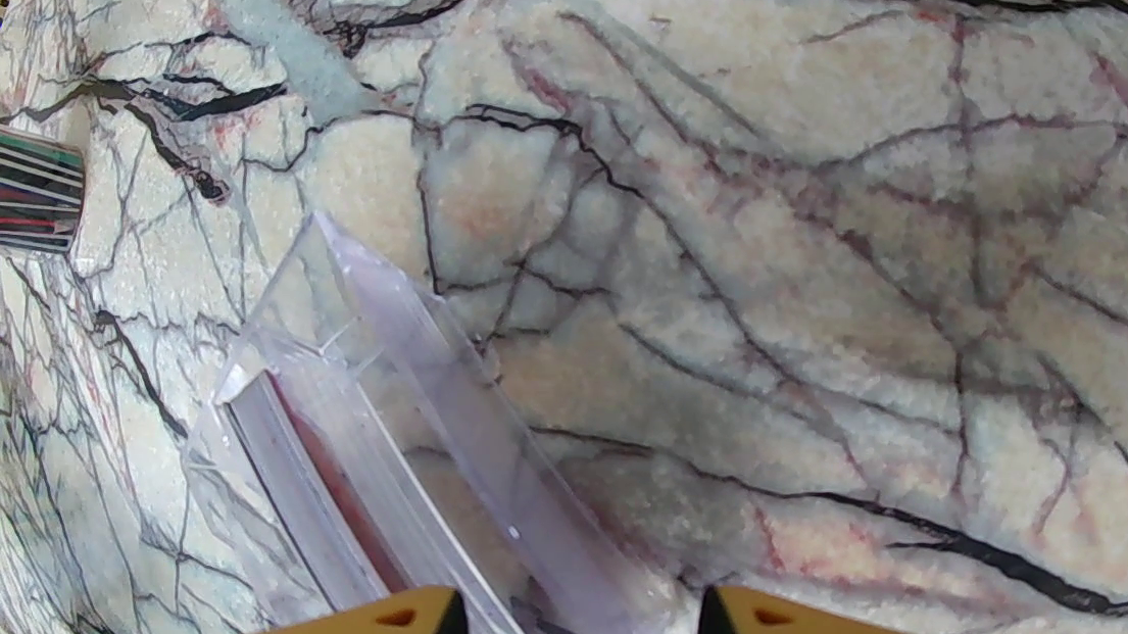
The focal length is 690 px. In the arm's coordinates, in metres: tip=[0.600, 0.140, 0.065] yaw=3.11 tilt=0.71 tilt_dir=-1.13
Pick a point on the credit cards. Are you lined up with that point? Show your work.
Credit cards: pixel (298, 472)
Going straight down, the gripper lands at: (699, 474)
Error right in the picture ≈ -0.059 m
Error up in the picture ≈ 0.006 m
Picture right, in the arm's axes = (cos(yaw), sin(yaw)) = (cos(3.11), sin(3.11)) = (-1.000, 0.032)
Picture up, in the arm's axes = (-sin(yaw), cos(yaw)) = (-0.032, -1.000)
Move = error right × picture right + error up × picture up = -0.059 × (-1.000, 0.032) + 0.006 × (-0.032, -1.000) = (0.059, -0.008) m
New position = tip + move = (0.600, 0.140) + (0.059, -0.008) = (0.659, 0.132) m
Length of the move = √(0.059² + (-0.008)²) = 0.060 m
Lined up (within 0.02 m)? 0.060 ≥ 0.02, so no
